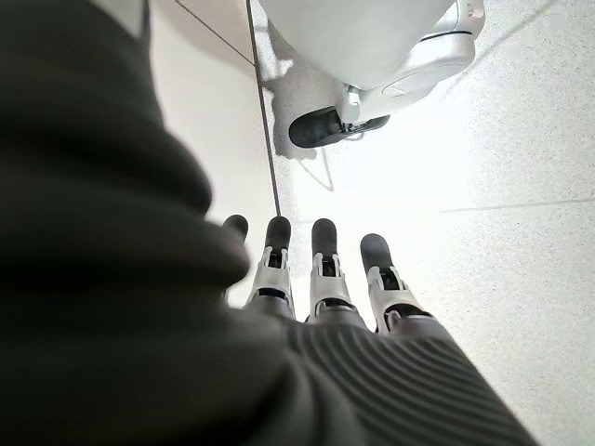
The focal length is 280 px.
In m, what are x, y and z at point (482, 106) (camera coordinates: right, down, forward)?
(0.368, -0.211, 0.484)

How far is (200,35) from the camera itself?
329mm

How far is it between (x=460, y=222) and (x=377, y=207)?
0.157 meters

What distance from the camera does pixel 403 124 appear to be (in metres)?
0.529

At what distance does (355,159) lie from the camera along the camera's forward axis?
1.857ft

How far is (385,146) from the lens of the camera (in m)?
0.547

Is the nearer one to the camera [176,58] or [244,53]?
[176,58]

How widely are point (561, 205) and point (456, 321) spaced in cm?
29.2

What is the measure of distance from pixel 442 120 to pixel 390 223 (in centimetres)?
21.4

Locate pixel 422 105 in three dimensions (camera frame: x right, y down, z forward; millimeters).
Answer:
(275, -223, 509)

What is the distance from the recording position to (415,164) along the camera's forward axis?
21.33 inches

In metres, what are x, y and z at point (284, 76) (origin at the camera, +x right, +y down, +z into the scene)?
(0.022, -0.293, 0.542)

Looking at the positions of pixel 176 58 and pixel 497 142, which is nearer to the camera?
pixel 176 58

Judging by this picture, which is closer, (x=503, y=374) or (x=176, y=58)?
(x=176, y=58)

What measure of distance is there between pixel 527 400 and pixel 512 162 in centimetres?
51.4

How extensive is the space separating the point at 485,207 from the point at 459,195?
5.1cm

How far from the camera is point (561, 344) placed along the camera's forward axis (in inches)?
20.99

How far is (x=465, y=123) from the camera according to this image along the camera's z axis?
50.1 cm

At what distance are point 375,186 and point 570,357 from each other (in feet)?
1.704

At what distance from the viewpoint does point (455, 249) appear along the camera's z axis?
1.832 feet

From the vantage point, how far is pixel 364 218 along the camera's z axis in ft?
1.942
